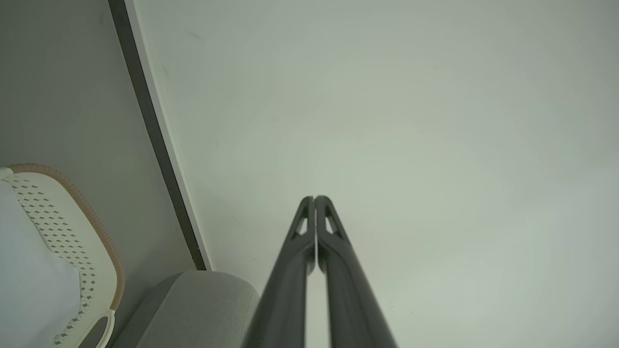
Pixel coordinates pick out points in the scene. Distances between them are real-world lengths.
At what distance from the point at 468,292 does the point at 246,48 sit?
121.8 centimetres

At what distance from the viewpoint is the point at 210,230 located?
86.3cm

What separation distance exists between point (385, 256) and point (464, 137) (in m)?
0.492

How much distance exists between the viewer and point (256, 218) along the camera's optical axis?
32.54 inches

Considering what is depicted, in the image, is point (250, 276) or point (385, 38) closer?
point (385, 38)

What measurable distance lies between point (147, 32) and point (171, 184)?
0.430 meters

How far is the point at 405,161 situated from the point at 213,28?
0.616m

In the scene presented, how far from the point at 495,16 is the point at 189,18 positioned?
2.338 ft

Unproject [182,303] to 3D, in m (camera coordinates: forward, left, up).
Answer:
(0.612, 0.339, -0.318)

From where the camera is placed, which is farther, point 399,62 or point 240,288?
point 240,288

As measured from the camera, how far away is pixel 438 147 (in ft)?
2.222

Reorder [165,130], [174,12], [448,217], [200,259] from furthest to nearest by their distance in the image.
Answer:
[200,259] → [448,217] → [165,130] → [174,12]

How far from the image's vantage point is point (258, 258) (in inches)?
36.35

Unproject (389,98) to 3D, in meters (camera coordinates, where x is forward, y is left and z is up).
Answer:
(0.618, -0.208, 0.224)

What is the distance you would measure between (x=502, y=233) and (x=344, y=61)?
2.631 ft

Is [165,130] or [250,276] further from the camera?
[250,276]

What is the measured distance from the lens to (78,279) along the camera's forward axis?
1.339 feet

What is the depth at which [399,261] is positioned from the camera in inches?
35.49

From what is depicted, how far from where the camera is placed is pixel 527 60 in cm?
55.6

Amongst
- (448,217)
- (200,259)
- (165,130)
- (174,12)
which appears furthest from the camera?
(200,259)

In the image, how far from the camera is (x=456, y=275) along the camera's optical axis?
930 millimetres

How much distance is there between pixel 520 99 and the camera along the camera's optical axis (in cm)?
60.2

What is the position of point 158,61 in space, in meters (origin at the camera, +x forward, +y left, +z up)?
(0.589, 0.387, 0.313)
